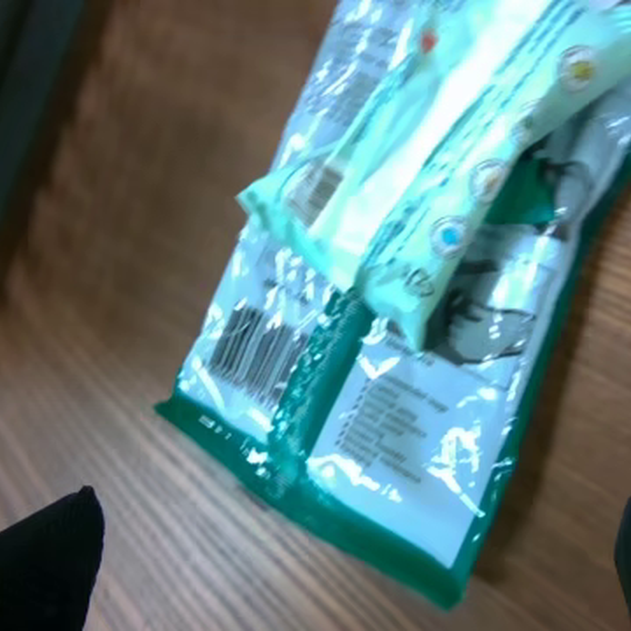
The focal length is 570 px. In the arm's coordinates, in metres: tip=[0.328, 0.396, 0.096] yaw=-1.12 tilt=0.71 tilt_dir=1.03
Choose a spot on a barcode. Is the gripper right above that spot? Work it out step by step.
Barcode: pixel (256, 351)
Where the gripper would land: (485, 467)
Gap right in the picture: about -0.089 m
Gap up in the picture: about 0.040 m
Picture right, in the arm's axes = (cos(yaw), sin(yaw)) = (cos(-1.12), sin(-1.12)) = (0.436, -0.900)
Picture up, in the arm's axes = (-sin(yaw), cos(yaw)) = (0.900, 0.436)
Move = gap right * picture right + gap up * picture up = -0.089 * (0.436, -0.900) + 0.040 * (0.900, 0.436) = (-0.003, 0.098) m
Target = tip + move = (0.328, 0.396) + (-0.003, 0.098) = (0.325, 0.494) m
Distance to move = sqrt((-0.003)^2 + 0.098^2) = 0.098 m
Lined up (within 0.02 m)? 0.098 >= 0.02, so no
